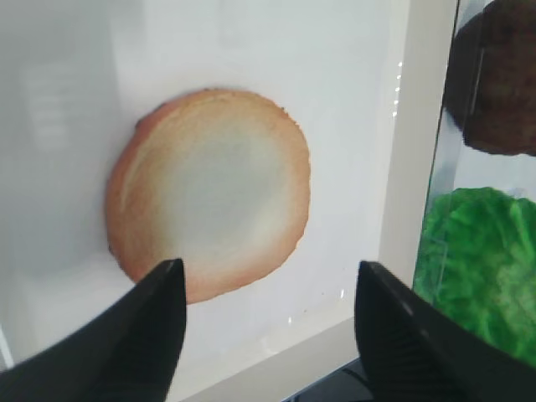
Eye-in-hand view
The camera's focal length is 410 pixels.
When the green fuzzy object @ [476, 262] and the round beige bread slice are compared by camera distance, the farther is the green fuzzy object.
